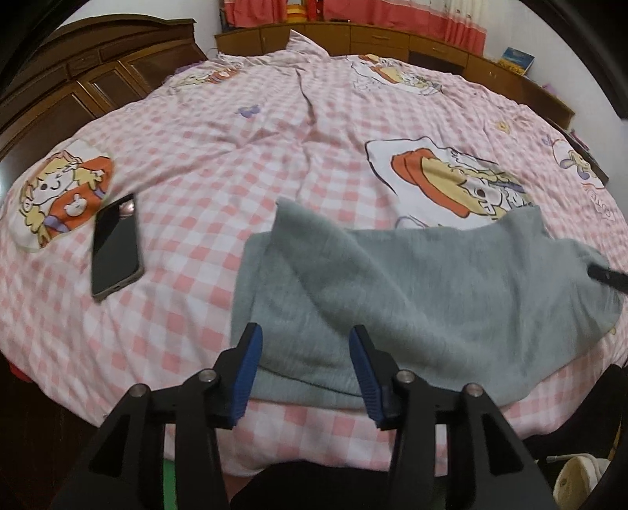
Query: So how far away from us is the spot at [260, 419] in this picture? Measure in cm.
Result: The depth is 15.6 cm.
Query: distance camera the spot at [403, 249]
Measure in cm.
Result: The spot at [403, 249] sits about 19.3 cm away.
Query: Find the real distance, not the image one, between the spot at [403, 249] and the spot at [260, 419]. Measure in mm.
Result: It's about 180 mm.
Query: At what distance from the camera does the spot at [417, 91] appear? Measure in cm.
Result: Estimated at 50.5 cm.
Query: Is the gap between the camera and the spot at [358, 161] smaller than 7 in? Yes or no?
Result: No.
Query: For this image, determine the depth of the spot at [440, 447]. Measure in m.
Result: It's 0.128 m away.
